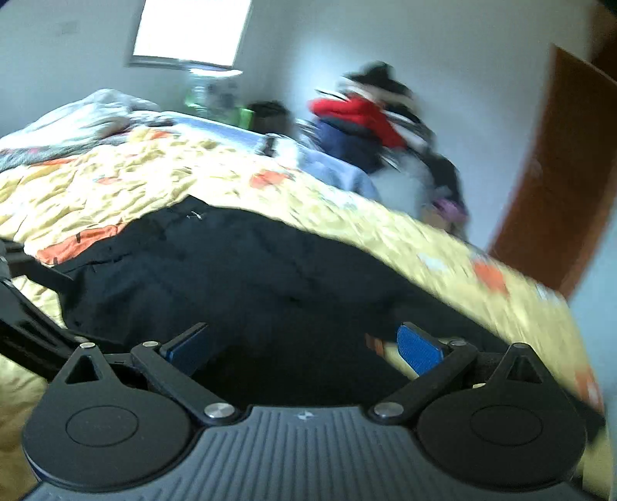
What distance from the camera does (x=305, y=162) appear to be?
3.673 feet

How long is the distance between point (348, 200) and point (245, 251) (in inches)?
16.76

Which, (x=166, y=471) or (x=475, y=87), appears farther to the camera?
(x=475, y=87)

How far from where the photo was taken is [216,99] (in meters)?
2.170

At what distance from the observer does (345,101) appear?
1.853m

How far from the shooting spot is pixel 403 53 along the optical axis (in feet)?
6.892

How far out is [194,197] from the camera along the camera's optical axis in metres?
0.517

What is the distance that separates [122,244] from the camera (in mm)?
347

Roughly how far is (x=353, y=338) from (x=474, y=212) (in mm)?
2466

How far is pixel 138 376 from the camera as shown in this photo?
0.240 feet

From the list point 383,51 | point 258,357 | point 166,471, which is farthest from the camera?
point 383,51

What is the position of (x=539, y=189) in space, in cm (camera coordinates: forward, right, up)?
(178.6, 197.9, 56.5)

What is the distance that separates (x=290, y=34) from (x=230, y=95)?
1.258 meters

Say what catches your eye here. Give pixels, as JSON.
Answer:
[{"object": "window", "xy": [189, 30]}]

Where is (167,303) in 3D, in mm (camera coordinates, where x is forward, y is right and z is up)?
(282, -143, -49)

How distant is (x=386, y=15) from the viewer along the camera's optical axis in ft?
6.627

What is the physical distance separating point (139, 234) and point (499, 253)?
264.7 cm

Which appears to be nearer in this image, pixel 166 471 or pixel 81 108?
pixel 166 471
